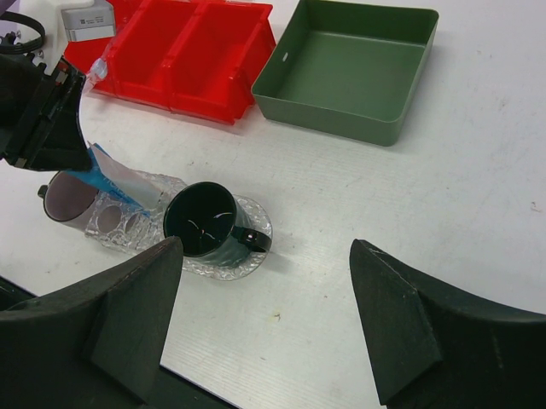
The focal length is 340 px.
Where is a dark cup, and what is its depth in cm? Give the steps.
Location: (203, 215)
Edge pixels: (179, 194), (240, 262)
Apparent size = √((240 - 179)² + (262 - 194)²) = 91 px
Real size ≈ 10.9 cm
Depth = focal length · real size / apparent size = 340 · 10.9 / 91 = 40.7 cm
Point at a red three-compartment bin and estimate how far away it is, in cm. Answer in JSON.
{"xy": [184, 57], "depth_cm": 51.2}
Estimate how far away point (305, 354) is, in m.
0.372
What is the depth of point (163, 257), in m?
0.122
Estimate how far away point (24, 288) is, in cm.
51.0
